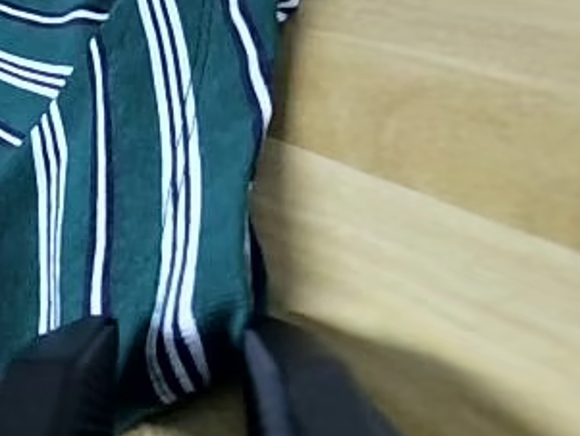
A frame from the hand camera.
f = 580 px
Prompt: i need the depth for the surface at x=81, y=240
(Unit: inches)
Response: around 4.7 inches

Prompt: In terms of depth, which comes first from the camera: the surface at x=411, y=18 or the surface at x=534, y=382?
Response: the surface at x=534, y=382

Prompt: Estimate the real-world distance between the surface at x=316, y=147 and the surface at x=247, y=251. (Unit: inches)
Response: around 1.0 inches

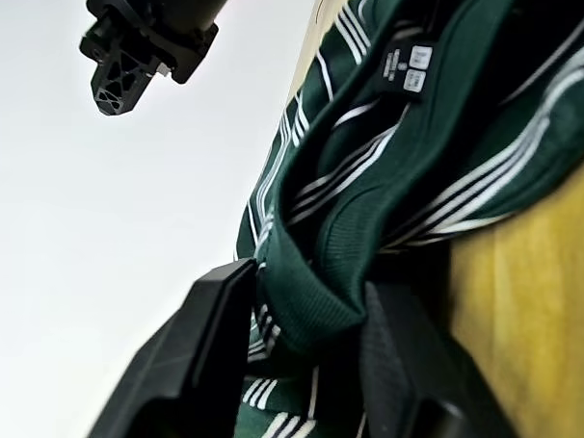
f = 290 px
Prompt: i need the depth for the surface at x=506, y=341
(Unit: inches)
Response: around 2.7 inches

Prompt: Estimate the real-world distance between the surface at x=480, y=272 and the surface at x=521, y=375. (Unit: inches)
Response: around 1.1 inches

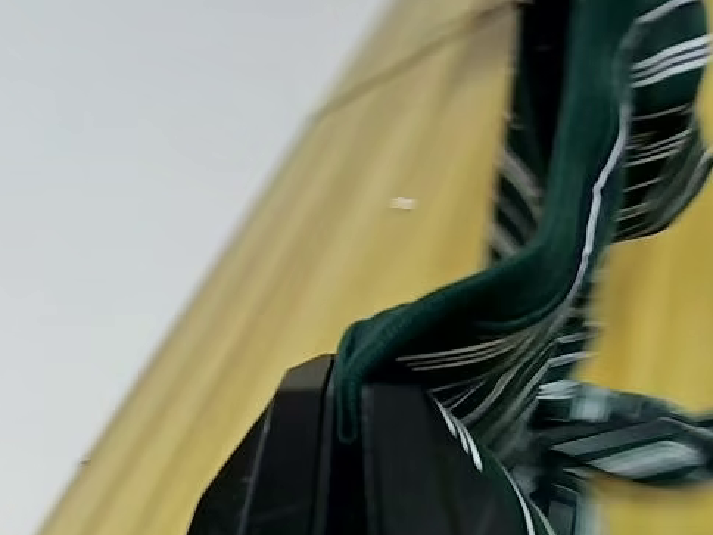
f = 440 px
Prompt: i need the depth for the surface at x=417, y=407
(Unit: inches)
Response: around 2.7 inches

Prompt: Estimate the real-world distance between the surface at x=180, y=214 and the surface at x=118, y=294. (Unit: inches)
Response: around 6.8 inches

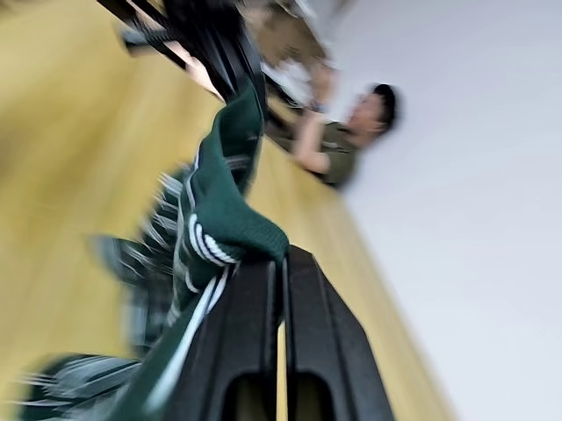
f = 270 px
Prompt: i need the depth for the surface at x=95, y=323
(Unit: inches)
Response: around 11.3 inches

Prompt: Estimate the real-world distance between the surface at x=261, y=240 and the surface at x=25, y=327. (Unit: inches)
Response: around 11.8 inches

